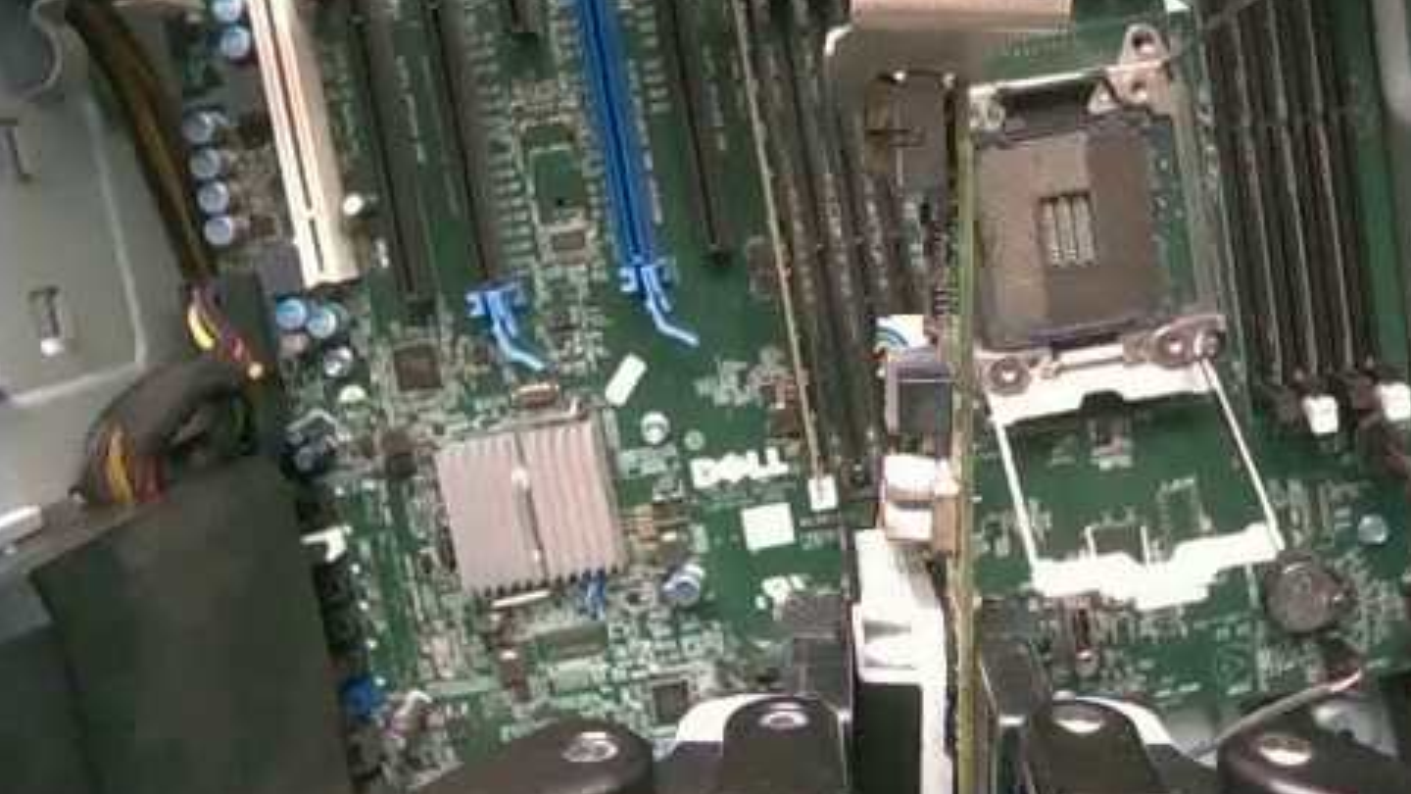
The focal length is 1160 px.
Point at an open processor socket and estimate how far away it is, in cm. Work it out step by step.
Position in the image: (1074, 254)
Opposite edges: (1062, 77), (1108, 395)
Apparent size = sqrt((1108 - 1062)**2 + (395 - 77)**2) = 321 px
Actual size ~ 8.6 cm
Depth = focal length * actual size / apparent size = 1160 * 8.6 / 321 = 31.1 cm
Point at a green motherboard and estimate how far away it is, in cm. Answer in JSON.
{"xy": [577, 324], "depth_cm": 31.6}
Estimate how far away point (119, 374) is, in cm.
27.6
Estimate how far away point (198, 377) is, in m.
0.256
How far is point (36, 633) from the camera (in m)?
0.203
